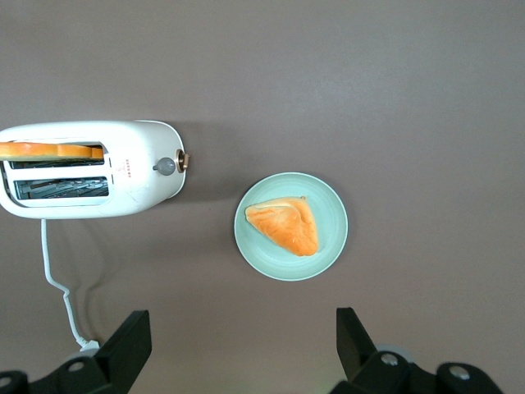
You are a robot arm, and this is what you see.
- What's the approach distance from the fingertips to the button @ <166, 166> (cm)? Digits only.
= 27.3
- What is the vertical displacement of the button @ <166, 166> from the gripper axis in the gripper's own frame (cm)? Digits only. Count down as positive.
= -6.1
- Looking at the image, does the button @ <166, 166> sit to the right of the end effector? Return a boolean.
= False
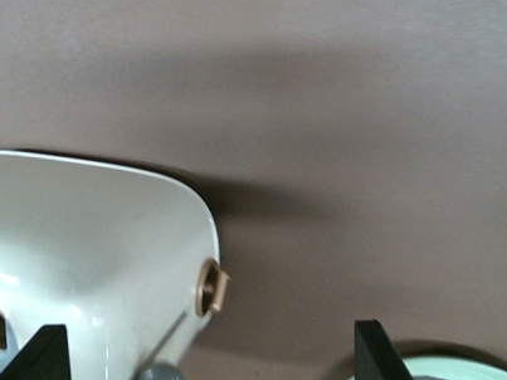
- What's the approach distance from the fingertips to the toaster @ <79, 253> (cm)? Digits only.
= 8.5
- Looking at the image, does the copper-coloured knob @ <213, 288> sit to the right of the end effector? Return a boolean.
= False
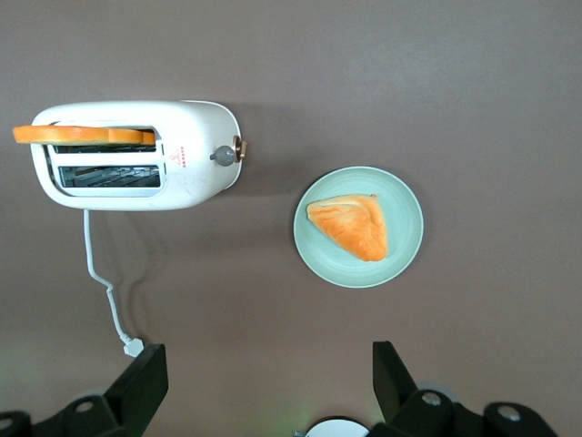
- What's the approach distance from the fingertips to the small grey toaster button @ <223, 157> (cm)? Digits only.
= 26.8
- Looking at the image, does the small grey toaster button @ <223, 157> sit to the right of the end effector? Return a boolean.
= False
